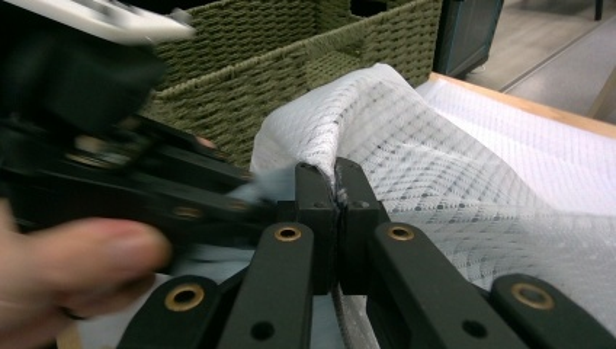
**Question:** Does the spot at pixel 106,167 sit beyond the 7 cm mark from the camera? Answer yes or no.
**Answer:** yes

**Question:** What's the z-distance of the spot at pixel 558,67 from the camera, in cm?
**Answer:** About 169.9 cm.

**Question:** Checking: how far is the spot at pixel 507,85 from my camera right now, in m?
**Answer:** Its depth is about 1.640 m.

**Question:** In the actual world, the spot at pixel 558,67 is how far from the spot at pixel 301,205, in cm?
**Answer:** Roughly 220.0 cm.

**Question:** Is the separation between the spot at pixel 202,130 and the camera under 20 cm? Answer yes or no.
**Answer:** no

